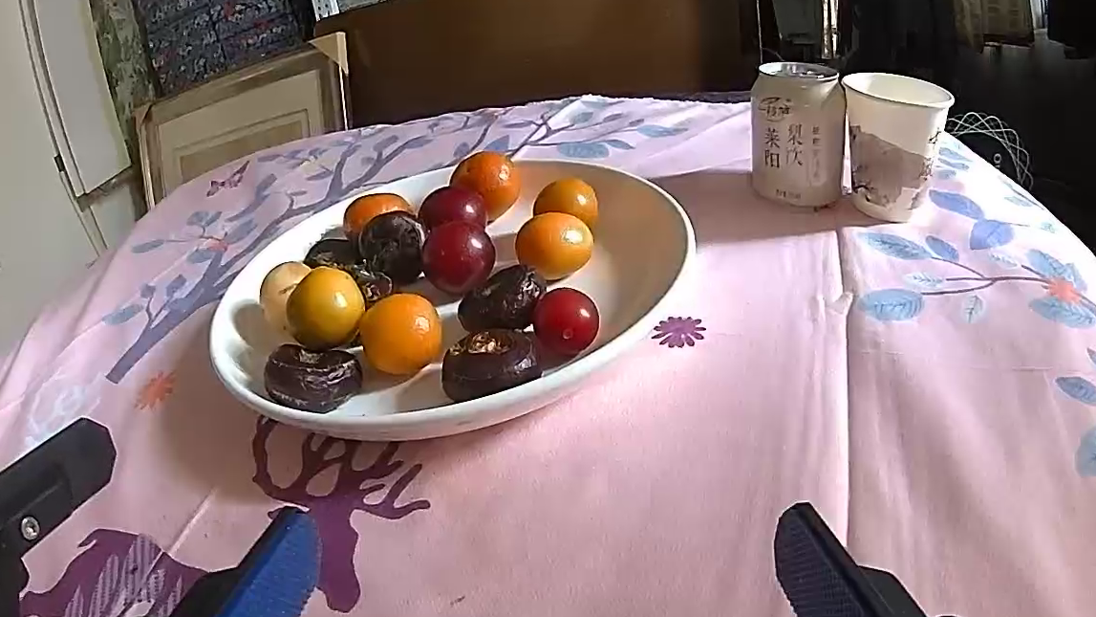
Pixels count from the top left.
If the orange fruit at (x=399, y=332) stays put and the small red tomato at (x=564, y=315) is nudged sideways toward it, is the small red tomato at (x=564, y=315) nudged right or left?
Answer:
left
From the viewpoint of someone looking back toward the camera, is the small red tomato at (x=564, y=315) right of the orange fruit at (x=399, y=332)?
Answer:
no
